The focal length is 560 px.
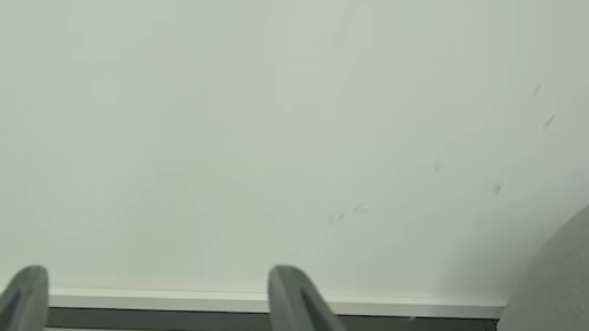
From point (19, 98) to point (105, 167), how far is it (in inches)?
4.91

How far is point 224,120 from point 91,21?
0.183m

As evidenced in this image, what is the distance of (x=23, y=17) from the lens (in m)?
0.555

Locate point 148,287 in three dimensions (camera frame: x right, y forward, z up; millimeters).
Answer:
(-191, 719, -162)

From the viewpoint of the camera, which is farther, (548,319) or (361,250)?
(361,250)

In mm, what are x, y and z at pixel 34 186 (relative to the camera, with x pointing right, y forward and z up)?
(-307, 623, -19)

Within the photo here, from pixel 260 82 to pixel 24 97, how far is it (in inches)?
10.44

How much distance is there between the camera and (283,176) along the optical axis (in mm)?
704

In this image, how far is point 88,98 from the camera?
0.604 metres

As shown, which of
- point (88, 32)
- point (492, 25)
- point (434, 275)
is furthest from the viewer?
point (434, 275)

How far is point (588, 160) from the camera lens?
80.3cm

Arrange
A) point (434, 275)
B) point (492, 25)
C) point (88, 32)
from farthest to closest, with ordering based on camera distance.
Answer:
1. point (434, 275)
2. point (492, 25)
3. point (88, 32)

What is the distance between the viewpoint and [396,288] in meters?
0.815

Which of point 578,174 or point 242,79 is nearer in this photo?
point 242,79

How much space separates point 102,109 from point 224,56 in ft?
0.482

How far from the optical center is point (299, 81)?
663mm

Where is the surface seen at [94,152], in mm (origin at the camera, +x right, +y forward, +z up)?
(-230, 628, 20)

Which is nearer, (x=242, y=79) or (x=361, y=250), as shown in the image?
(x=242, y=79)

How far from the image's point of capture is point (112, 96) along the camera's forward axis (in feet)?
2.003

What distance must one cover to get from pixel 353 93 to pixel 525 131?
22.8 centimetres

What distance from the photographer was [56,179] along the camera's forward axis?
628 millimetres

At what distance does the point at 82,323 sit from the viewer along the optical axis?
71.3cm

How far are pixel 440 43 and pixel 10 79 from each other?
47.5 cm
